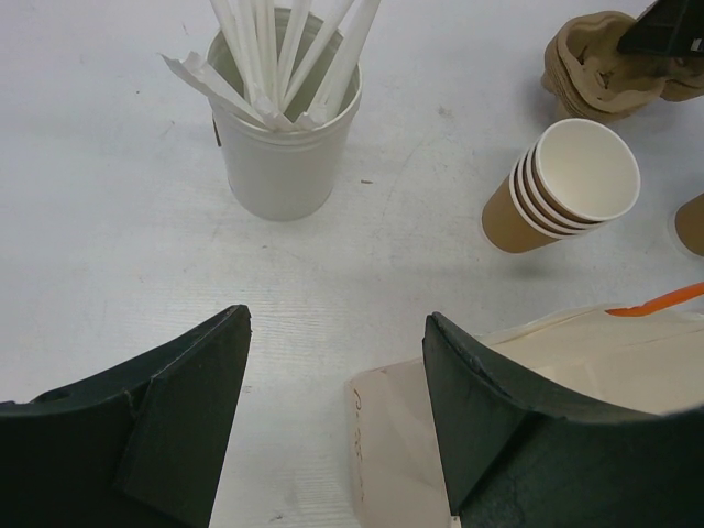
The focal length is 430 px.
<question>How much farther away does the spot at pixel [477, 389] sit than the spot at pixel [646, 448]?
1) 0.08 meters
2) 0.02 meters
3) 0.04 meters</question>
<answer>3</answer>
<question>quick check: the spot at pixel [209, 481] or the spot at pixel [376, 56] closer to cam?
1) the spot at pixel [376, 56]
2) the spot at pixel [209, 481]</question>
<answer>2</answer>
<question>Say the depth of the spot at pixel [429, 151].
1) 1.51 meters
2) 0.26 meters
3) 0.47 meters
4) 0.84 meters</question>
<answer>3</answer>
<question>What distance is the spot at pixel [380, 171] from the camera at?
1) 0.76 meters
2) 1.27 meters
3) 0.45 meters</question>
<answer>3</answer>
